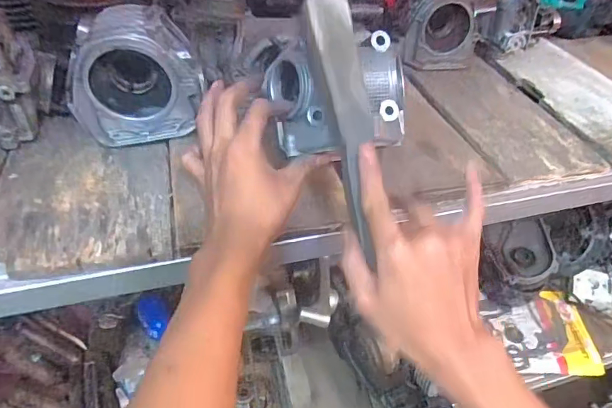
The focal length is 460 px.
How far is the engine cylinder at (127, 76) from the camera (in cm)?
49.9
